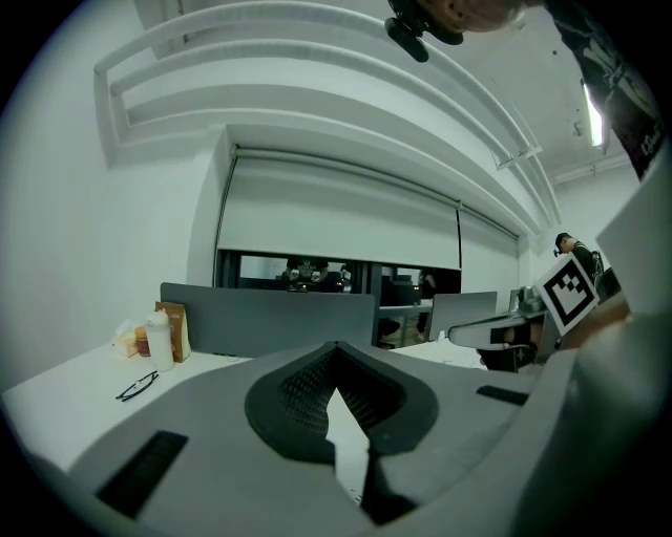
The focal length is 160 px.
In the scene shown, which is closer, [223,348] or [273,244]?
[223,348]

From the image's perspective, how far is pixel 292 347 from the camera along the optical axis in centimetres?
50.5

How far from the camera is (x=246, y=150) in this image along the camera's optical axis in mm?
723

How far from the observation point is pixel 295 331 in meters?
0.51

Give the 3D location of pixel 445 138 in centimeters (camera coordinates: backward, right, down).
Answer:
(-77.3, 75.8, -87.2)

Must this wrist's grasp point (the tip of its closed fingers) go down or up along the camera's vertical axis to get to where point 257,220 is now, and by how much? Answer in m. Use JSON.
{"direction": "up", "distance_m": 0.293}

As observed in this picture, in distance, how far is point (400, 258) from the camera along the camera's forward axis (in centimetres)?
98.2

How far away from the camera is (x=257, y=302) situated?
0.48 metres

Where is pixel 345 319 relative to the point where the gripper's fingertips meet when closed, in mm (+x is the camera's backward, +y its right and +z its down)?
(-449, 34, 140)

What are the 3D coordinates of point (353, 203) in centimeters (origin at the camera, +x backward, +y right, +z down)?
(-91.5, 11.3, -37.7)

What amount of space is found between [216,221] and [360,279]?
2.879 ft

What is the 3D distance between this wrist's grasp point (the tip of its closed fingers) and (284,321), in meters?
0.45

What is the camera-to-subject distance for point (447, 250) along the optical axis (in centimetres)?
111.6

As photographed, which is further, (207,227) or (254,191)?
(254,191)

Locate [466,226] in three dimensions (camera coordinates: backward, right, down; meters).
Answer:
(-1.212, 1.238, -0.379)

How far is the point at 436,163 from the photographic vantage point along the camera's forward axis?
874mm

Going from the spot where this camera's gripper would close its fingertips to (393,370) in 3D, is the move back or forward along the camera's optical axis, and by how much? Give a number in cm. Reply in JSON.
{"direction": "back", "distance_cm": 4.6}

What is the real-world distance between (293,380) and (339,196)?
954 millimetres

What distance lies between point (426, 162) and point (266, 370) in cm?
124.7

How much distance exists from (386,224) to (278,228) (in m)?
0.65

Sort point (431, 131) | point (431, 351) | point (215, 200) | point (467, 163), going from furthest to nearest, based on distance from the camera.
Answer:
point (467, 163)
point (431, 131)
point (215, 200)
point (431, 351)

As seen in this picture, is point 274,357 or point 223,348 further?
point 223,348

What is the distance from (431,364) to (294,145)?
40.95 inches

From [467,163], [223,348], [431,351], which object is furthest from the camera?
[467,163]

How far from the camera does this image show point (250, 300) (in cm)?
47.7

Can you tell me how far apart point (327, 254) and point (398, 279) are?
1.976 ft

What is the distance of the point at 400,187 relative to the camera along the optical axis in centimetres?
101.8
